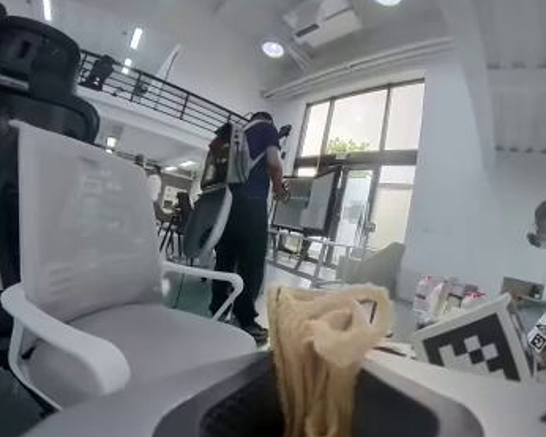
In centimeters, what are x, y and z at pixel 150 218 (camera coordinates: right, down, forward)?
(-40.1, -0.4, 75.5)

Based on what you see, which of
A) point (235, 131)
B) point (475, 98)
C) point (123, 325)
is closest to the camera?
point (123, 325)

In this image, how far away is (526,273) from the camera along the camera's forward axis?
2.235 metres

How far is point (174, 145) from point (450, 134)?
590.9 cm

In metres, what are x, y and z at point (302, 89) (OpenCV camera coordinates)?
(0.696, -3.403, 5.862)

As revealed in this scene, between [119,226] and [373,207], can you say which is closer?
[119,226]

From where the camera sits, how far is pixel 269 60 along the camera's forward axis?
616.1 cm

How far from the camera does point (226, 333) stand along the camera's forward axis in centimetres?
66.2

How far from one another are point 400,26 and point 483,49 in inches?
156.94

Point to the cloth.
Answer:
[325,418]

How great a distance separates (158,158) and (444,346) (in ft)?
23.067

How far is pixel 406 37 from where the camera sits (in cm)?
372.0

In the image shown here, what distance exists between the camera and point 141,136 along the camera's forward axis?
5.174m

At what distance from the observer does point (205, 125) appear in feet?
19.159

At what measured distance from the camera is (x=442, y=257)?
322.4cm

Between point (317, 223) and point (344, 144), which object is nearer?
point (317, 223)

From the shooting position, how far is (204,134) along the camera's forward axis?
569.7 cm

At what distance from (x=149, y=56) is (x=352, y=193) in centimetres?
571.3
